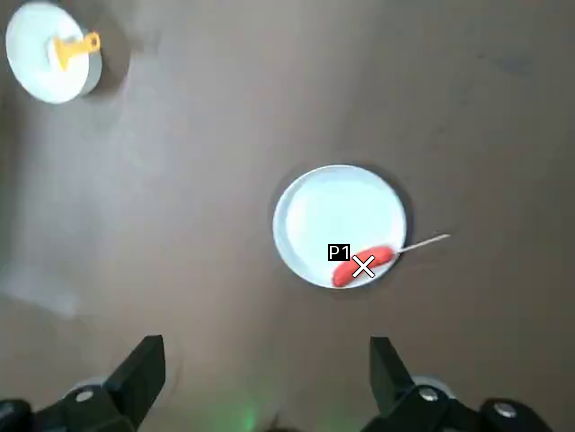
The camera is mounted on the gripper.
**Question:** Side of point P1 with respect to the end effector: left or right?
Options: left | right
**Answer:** right

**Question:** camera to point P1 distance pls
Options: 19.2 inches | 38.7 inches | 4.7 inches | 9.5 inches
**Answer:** 19.2 inches

